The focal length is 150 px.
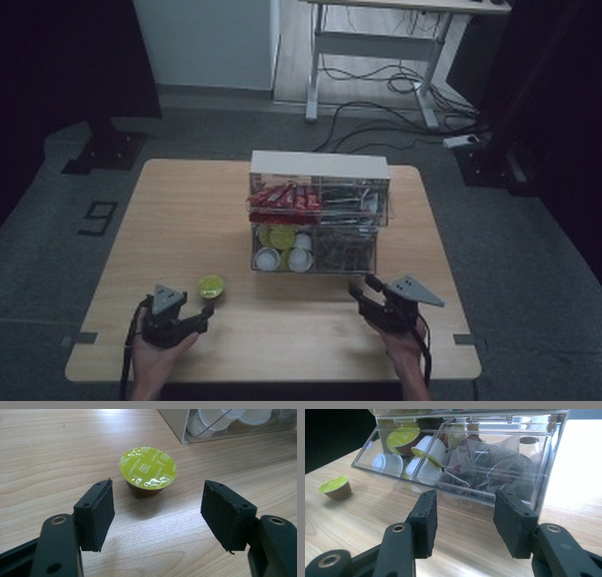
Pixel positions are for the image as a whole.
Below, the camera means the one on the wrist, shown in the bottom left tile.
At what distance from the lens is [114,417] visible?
23.9cm

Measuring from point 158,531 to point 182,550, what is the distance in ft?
0.090

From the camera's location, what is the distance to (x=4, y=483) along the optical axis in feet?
0.496

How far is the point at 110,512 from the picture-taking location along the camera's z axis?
0.101 meters

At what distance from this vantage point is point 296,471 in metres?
0.223

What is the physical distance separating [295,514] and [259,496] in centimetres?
4.2

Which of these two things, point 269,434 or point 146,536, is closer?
point 146,536

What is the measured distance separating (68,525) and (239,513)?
0.259 feet

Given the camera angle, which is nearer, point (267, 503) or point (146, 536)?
point (146, 536)

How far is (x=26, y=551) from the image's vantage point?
0.064 meters

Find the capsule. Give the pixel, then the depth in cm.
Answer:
(147, 469), 13.7 cm

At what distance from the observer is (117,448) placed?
0.199 m

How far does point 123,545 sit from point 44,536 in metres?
0.080

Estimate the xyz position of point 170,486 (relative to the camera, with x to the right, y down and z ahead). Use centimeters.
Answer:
(2.5, -0.8, 17.6)

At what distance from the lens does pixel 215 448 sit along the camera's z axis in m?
0.228

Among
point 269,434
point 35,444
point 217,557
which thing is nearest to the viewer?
point 217,557

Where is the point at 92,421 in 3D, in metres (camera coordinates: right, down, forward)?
(-0.083, -0.107, 0.225)

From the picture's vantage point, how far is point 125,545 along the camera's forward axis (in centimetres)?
13.3
